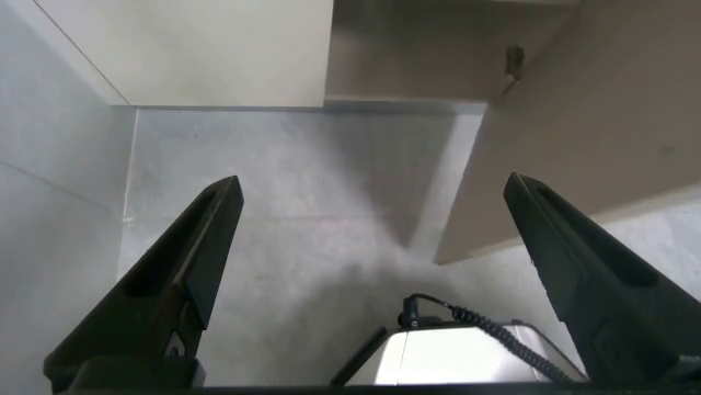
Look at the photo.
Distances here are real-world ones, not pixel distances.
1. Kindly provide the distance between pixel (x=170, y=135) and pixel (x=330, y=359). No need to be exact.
about 614 mm
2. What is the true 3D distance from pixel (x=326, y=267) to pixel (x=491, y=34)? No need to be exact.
about 641 mm
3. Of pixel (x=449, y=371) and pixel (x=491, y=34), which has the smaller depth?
pixel (x=449, y=371)
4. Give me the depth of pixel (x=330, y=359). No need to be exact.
about 740 mm
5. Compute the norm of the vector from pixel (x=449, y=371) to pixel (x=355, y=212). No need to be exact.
about 401 mm
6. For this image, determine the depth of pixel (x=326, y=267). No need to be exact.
about 791 mm
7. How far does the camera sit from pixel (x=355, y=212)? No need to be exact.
about 834 mm
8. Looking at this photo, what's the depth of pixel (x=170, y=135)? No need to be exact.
about 825 mm
